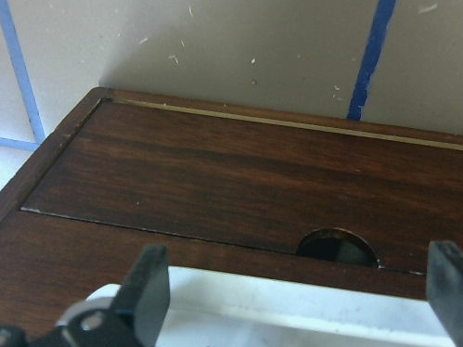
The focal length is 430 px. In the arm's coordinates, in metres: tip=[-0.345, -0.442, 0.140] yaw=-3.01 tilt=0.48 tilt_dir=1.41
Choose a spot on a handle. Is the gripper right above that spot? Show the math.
Handle: at (288, 314)
Spot straight below the gripper: (321, 61)
Offset right in the picture ≈ -0.003 m
Offset up in the picture ≈ -0.037 m
Picture right, in the arm's axes = (cos(yaw), sin(yaw)) = (cos(-3.01), sin(-3.01)) = (-0.991, -0.131)
Picture up, in the arm's axes = (-sin(yaw), cos(yaw)) = (0.131, -0.991)
Move = offset right * picture right + offset up * picture up = -0.003 * (-0.991, -0.131) + (-0.037) * (0.131, -0.991) = (-0.002, 0.037) m
Goal = tip + move = (-0.345, -0.442) + (-0.002, 0.037) = (-0.347, -0.405) m
Distance to move = sqrt((-0.002)^2 + 0.037^2) = 0.037 m
Lined up (within 0.02 m)? 0.037 >= 0.02, so no
